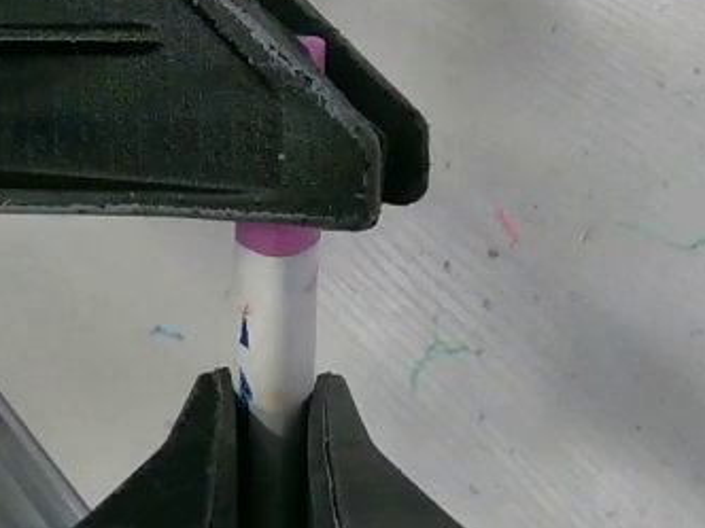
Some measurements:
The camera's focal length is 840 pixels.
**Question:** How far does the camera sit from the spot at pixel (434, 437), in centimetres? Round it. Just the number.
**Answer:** 28

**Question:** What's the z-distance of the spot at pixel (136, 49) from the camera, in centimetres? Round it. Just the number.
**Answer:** 11

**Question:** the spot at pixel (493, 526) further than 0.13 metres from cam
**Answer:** Yes

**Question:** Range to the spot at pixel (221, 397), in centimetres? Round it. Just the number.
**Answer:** 13

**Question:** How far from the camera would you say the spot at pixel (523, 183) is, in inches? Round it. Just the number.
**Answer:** 11

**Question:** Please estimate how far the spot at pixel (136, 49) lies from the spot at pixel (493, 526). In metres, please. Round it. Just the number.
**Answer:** 0.21

